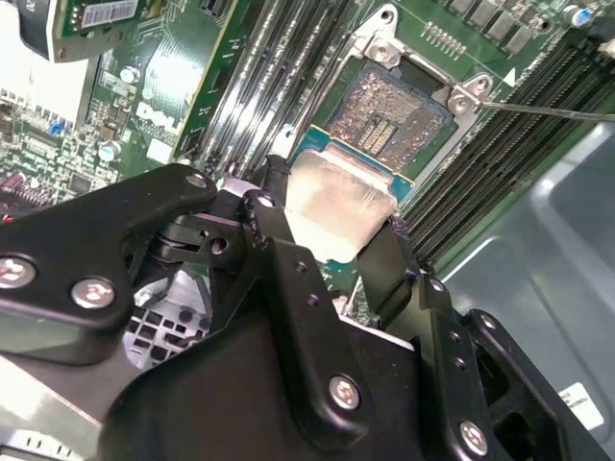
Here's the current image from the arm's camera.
Do you think point (x=197, y=232) or point (x=564, y=327) is closer to the camera? Point (x=197, y=232)
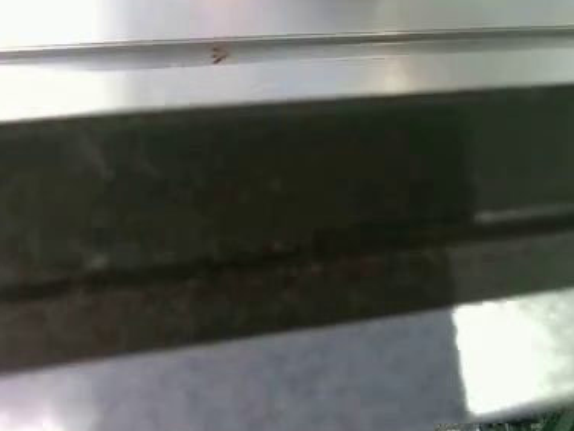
Do you think point (x=527, y=17) or point (x=486, y=430) is closer to the camera? Point (x=486, y=430)
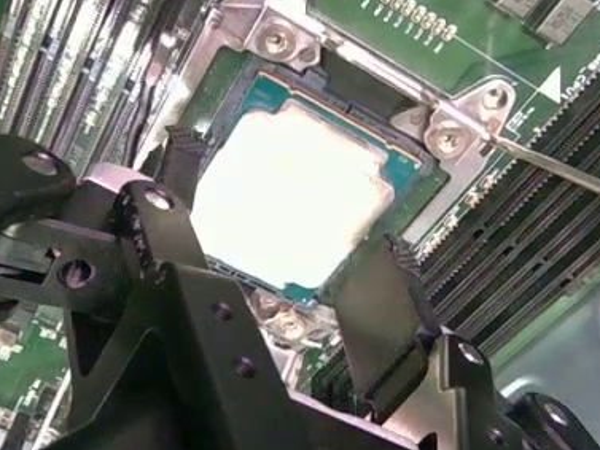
Do you think point (x=241, y=182) or point (x=145, y=404) is closer to the camera? Point (x=145, y=404)
